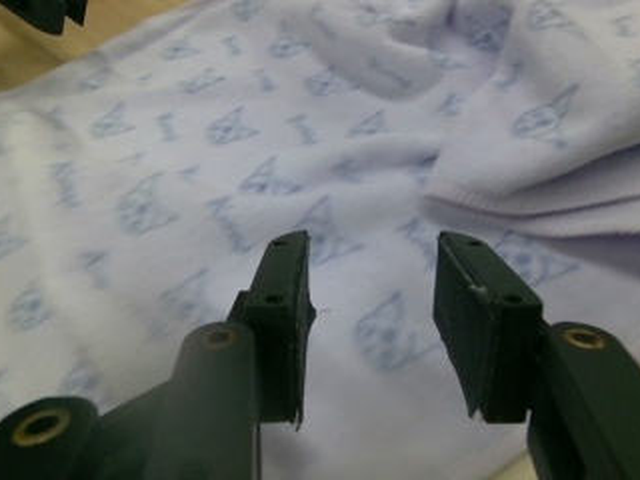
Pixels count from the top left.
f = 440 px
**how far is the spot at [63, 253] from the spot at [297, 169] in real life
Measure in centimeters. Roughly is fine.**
12 centimeters

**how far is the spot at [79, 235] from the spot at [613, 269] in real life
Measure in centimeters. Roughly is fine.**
23 centimeters

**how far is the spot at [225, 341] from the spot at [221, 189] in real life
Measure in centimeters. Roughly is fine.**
15 centimeters

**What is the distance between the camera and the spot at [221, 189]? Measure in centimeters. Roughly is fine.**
22 centimeters

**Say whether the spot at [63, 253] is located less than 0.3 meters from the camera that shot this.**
Yes

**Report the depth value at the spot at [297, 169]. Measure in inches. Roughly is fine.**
9 inches

